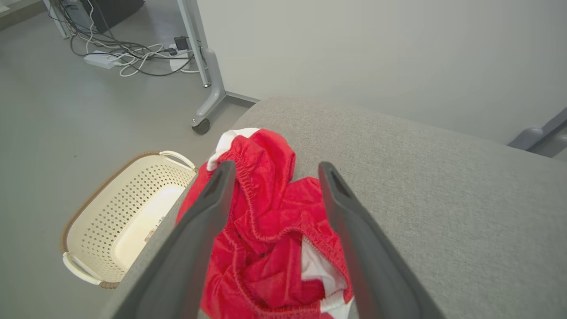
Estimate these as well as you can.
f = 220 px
### In this picture, how far from the camera is the cream perforated basket @ (129, 195) (centimetres)? Return JSON.
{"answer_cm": 59.7}

### What's the as-the-crow-flies distance from the cream perforated basket @ (129, 195) to the spot at pixel (487, 177) (centimetres)? Return JSON.
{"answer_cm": 77.7}

### From the spot at pixel (200, 22), how far is the spot at pixel (477, 74) (centimetres)? Return JSON.
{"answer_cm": 79.7}

### What's the z-distance of the spot at pixel (253, 184) from the camera (centimetres)? Return JSON.
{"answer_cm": 22.5}

### Which is nearer to the camera, would you say: the spot at pixel (391, 123) or the spot at pixel (200, 22)? Return JSON.
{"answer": "spot at pixel (391, 123)"}

### So how far away from us is the spot at pixel (301, 167) in this picture (centimetres)? Return JSON.
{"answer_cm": 30.2}

